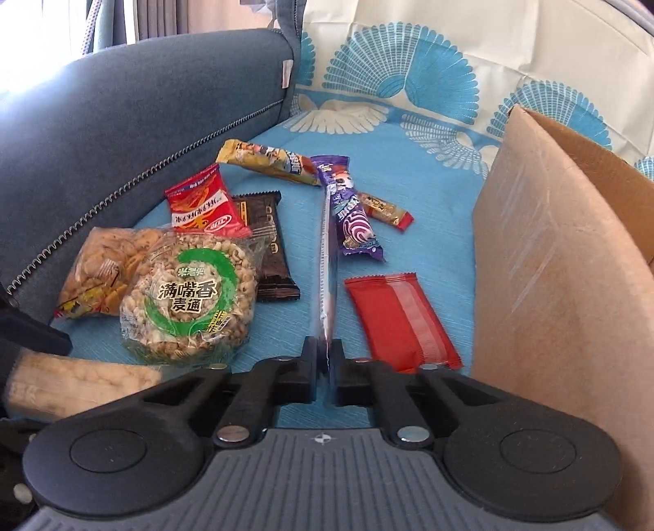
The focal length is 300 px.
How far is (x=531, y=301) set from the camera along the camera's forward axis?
12.4 cm

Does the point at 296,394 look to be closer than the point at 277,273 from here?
Yes

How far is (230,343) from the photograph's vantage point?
0.488ft

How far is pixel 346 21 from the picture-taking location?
0.385 metres

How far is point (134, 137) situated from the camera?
217 millimetres

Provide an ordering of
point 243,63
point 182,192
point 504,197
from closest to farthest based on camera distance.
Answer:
point 504,197 → point 182,192 → point 243,63

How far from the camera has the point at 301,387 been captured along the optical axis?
0.089 metres

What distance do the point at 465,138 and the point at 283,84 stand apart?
318mm

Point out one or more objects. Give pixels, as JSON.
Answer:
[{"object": "silver packet", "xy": [325, 261]}]

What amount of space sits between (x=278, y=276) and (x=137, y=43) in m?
0.314

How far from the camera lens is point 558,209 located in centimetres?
11.2

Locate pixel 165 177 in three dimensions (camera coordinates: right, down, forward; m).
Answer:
(-0.165, -0.102, 0.279)

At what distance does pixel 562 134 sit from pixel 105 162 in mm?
409

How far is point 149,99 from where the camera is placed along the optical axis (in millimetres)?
216

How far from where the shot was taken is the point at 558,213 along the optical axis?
0.366 ft

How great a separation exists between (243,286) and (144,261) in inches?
2.77

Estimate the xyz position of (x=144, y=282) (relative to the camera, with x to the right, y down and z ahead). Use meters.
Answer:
(-0.104, 0.004, 0.157)

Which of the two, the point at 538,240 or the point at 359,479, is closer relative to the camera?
the point at 359,479
